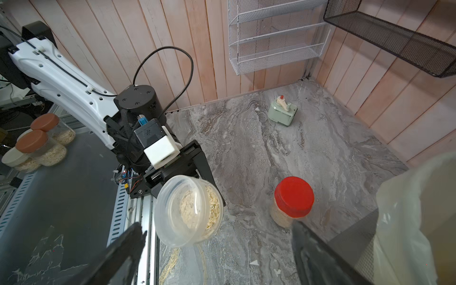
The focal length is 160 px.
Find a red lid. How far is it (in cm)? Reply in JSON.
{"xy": [293, 194], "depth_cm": 31.1}
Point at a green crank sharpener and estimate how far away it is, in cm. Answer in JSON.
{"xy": [282, 111], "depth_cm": 54.3}
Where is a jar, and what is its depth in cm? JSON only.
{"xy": [40, 146], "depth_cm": 54.0}
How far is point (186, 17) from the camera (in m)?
0.545
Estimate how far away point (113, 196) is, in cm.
49.8
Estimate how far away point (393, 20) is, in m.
0.426
